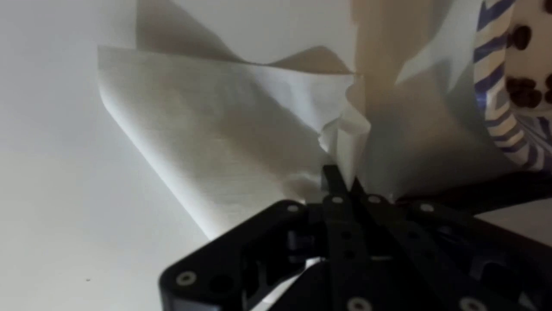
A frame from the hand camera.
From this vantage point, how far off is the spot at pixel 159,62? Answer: 14.1 cm
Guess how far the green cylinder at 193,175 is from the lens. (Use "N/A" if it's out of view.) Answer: N/A
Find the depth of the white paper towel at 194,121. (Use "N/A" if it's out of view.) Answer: 15.3 cm
